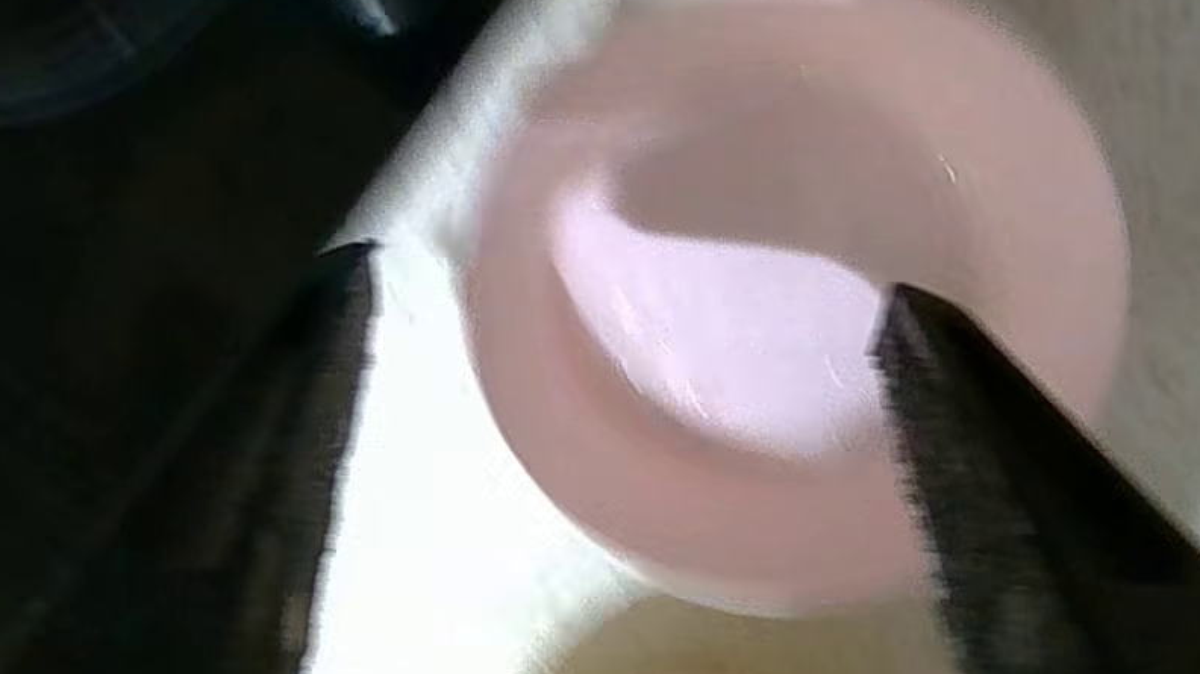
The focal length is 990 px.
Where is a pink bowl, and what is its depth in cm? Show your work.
Location: (809, 141)
Endpoints: (556, 504), (1026, 47)
Size in the image = sqrt((1026 - 556)^2 + (504 - 47)^2) = 656 px
Physical size: about 13.2 cm
Depth = focal length * physical size / size in the image = 990 * 13.2 / 656 = 19.9 cm
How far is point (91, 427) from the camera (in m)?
0.25
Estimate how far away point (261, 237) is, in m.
0.23
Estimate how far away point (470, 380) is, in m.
0.24
